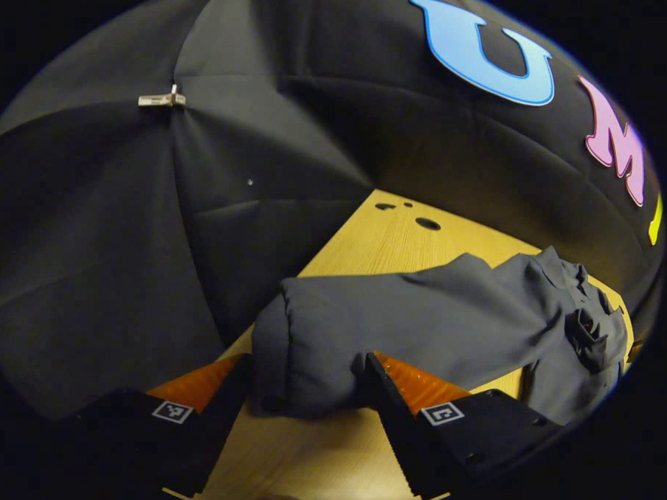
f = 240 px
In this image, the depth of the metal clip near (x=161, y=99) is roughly twenty-five centimetres.
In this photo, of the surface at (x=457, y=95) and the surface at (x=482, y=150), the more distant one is the surface at (x=482, y=150).
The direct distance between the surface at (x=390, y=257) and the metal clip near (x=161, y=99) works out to fifty centimetres.
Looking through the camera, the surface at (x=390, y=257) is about thirty-two centimetres away.
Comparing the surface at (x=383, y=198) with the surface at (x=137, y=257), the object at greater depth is the surface at (x=383, y=198).
